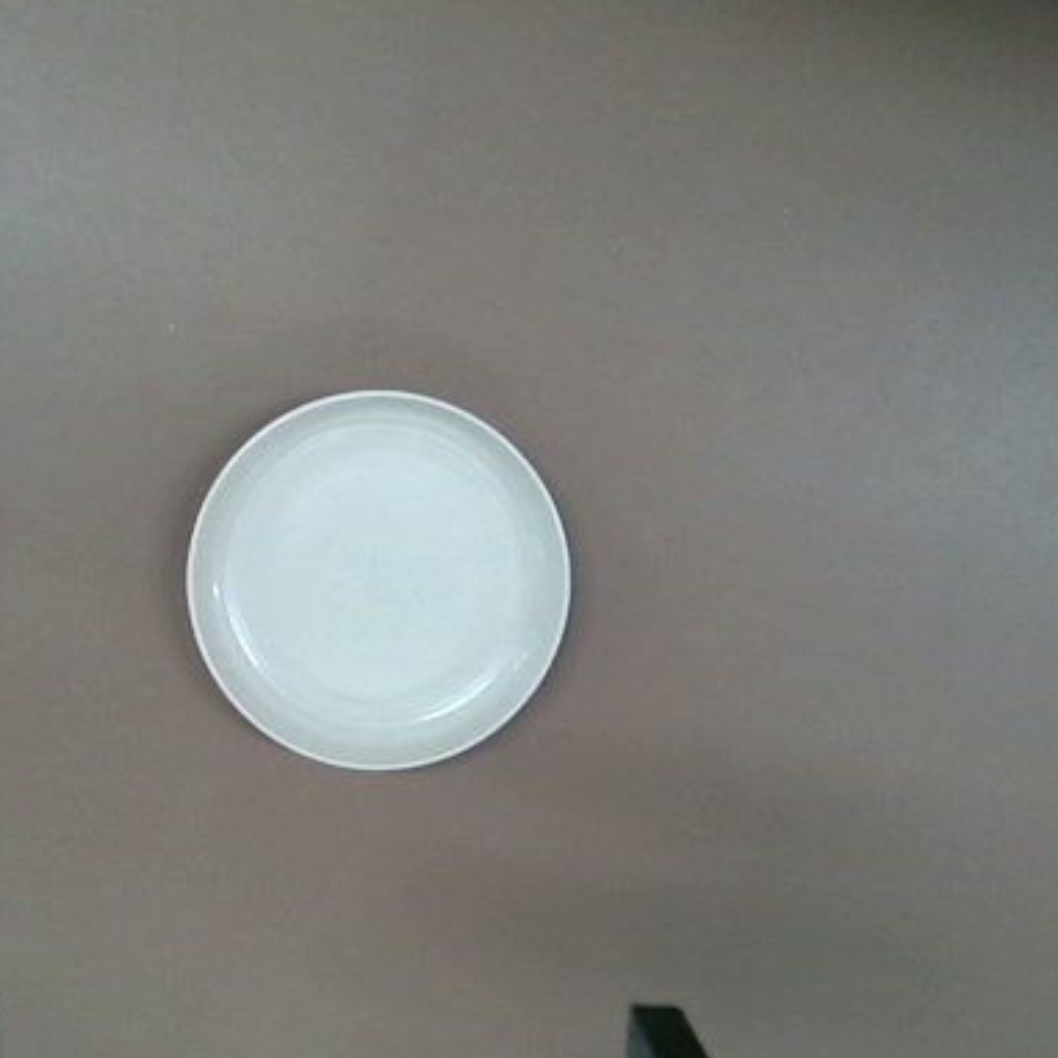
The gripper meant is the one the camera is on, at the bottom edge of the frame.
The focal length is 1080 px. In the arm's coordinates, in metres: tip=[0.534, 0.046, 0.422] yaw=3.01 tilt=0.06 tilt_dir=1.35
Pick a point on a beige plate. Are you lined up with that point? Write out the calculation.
Beige plate: pixel (375, 577)
Spot straight below the gripper: (368, 612)
Gap right in the picture ≈ 0.005 m
Gap up in the picture ≈ 0.019 m
Picture right, in the arm's axes = (cos(yaw), sin(yaw)) = (cos(3.01), sin(3.01)) = (-0.991, 0.131)
Picture up, in the arm's axes = (-sin(yaw), cos(yaw)) = (-0.131, -0.991)
Move = gap right × picture right + gap up × picture up = 0.005 × (-0.991, 0.131) + 0.019 × (-0.131, -0.991) = (-0.007, -0.018) m
New position = tip + move = (0.534, 0.046) + (-0.007, -0.018) = (0.527, 0.028) m
Distance to move = √((-0.007)² + (-0.018)²) = 0.019 m
Lined up (within 0.02 m)? 0.019 < 0.02, so yes
